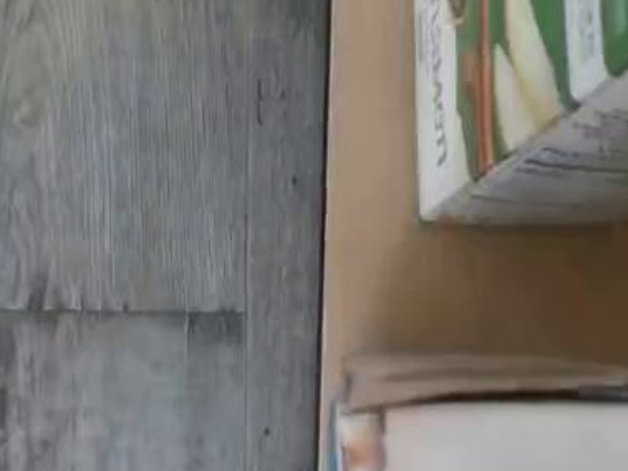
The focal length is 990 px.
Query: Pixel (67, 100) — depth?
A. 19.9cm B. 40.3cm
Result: B
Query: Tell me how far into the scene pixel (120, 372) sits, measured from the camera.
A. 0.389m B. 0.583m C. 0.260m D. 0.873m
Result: A
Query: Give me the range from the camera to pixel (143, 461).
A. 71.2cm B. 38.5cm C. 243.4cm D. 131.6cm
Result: B
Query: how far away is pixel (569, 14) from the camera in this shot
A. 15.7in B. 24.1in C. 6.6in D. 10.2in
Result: C
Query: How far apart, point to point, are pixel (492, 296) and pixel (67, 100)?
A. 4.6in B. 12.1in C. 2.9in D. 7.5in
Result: D
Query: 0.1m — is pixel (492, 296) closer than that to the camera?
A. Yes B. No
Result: B
